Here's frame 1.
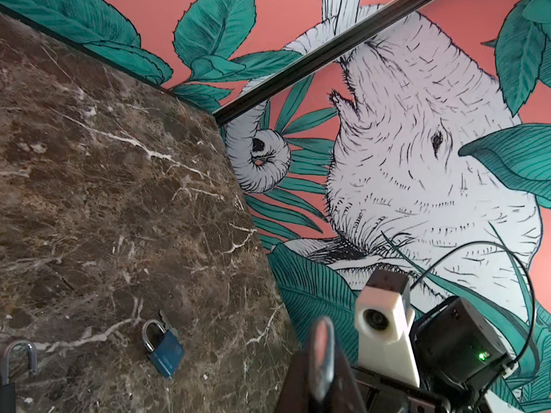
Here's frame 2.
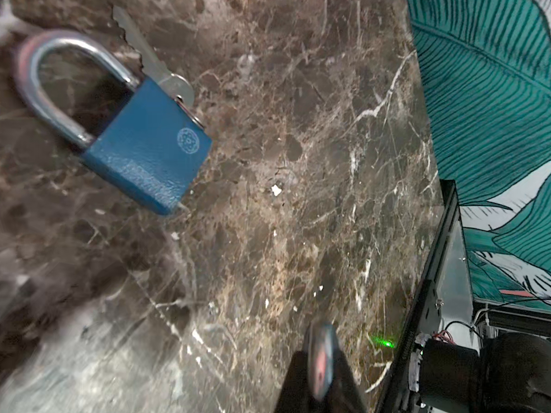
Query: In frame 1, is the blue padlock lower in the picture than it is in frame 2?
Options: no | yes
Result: yes
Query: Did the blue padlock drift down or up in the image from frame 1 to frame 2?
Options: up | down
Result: up
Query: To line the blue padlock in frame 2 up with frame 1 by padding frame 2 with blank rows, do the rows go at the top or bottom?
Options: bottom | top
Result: top
